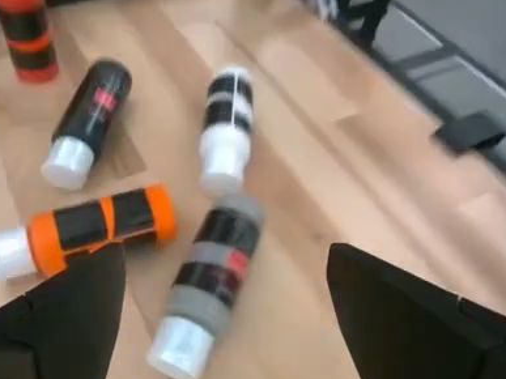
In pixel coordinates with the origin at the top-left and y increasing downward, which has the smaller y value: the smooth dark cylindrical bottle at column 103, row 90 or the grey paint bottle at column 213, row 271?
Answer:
the smooth dark cylindrical bottle
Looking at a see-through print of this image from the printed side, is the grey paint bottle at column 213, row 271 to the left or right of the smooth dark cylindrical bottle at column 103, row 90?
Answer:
right
